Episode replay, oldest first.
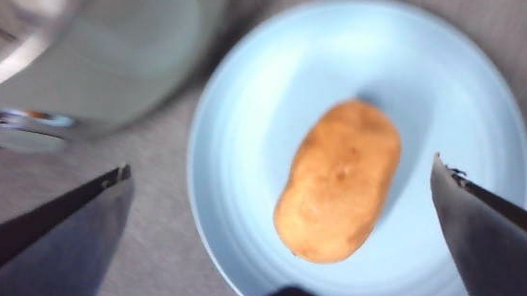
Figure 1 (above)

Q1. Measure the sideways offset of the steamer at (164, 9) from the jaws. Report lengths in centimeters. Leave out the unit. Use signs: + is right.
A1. -6.3

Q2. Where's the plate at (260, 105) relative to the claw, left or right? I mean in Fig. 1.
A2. left

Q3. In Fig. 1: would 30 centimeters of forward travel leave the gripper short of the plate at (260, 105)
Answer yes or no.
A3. no

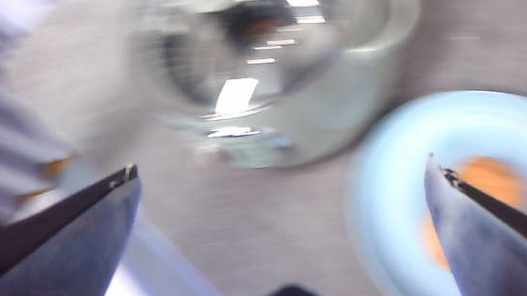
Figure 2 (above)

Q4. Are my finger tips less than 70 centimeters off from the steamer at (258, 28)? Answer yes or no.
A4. yes

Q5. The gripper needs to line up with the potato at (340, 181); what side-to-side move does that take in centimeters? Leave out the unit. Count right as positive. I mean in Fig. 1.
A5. 2.9

